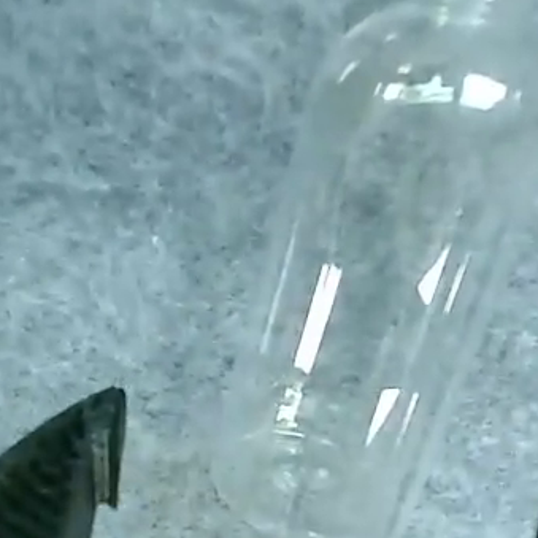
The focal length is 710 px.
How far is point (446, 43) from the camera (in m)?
0.14
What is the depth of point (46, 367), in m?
0.16
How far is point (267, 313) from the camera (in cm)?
15.4
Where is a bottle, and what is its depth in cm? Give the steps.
Location: (419, 161)
Edge pixels: (285, 185), (507, 252)
Span in pixels = sqrt((507 - 285)^2 + (252 - 185)^2) = 232 px
Actual span: about 4.9 cm
Depth = focal length * actual span / span in pixels = 710 * 4.9 / 232 = 15.0 cm
